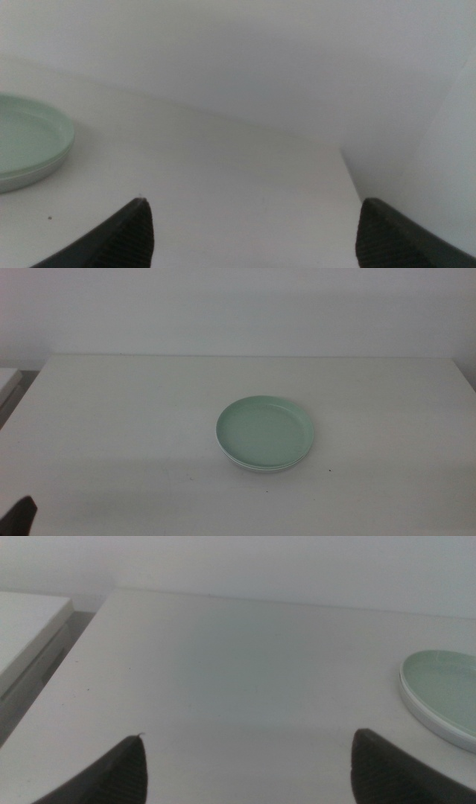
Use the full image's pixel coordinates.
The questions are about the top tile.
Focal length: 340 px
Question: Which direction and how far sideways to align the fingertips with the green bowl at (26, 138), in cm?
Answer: 26.4 to the left

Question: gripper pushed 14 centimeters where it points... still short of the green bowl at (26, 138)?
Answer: yes

